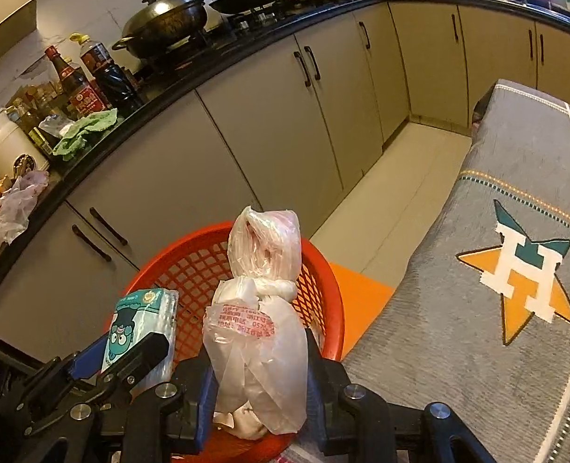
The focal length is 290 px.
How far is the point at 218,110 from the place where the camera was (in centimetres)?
66.9

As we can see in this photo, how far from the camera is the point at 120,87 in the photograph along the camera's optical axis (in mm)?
628

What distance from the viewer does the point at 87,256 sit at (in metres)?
0.538

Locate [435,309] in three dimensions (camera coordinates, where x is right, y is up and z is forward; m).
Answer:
(0.089, -0.043, 0.146)

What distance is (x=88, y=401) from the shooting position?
96mm

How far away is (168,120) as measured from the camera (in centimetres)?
58.4

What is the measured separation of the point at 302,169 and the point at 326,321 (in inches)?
34.14

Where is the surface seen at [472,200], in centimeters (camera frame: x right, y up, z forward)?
(14.6, 2.8, 18.7)

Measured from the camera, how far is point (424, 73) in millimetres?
1200

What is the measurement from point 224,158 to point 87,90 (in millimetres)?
427

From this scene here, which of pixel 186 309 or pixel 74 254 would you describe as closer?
pixel 186 309

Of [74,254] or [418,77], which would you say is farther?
[418,77]

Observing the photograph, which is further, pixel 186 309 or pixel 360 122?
pixel 360 122

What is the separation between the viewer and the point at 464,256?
0.527ft

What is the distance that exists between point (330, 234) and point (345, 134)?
1.348 feet

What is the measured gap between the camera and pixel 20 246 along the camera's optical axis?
40.5 cm

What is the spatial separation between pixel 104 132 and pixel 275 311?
0.638m
